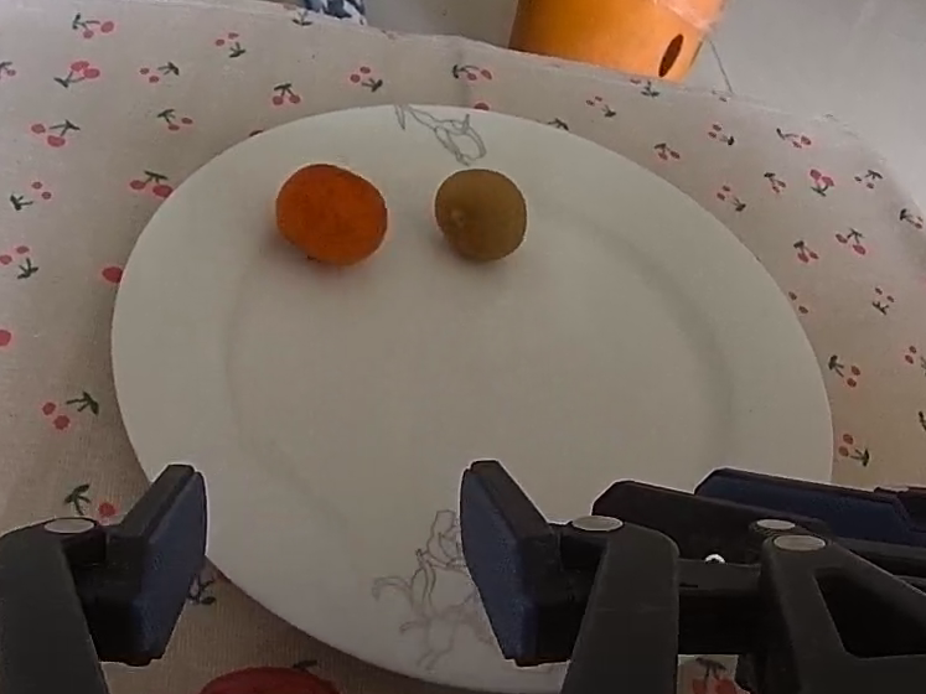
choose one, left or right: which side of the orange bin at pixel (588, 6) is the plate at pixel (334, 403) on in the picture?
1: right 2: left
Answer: 2: left
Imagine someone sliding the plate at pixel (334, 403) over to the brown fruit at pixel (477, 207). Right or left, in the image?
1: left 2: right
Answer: 2: right
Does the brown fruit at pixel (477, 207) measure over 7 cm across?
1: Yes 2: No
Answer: 2: No
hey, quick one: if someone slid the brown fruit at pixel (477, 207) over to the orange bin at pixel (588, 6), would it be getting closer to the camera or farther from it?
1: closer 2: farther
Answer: 2: farther
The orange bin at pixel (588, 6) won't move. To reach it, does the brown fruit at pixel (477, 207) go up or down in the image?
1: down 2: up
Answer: 2: up
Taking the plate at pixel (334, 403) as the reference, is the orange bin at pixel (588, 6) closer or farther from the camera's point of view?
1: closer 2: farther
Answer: 2: farther
